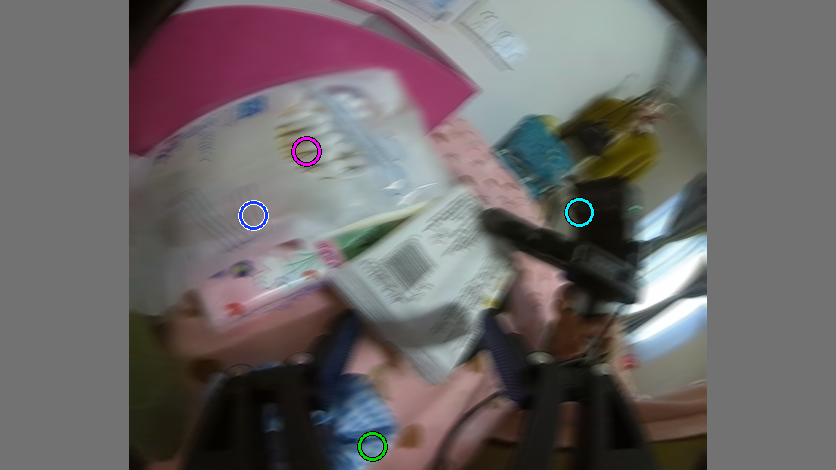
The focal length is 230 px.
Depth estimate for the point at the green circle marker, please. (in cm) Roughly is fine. From the viewpoint of this photo, the point at the green circle marker is 7 centimetres away.
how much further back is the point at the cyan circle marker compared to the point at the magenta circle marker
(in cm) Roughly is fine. The depth gap between the point at the magenta circle marker and the farther point at the cyan circle marker is 12 centimetres.
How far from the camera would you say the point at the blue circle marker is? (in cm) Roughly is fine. Relative to the camera, the point at the blue circle marker sits at a depth of 7 centimetres.
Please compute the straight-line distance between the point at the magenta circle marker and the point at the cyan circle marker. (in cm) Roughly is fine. The segment joining the point at the magenta circle marker and the point at the cyan circle marker has a length of 25 centimetres.
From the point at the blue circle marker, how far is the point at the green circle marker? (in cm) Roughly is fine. The vector from the point at the blue circle marker to the point at the green circle marker has a length of 11 centimetres.
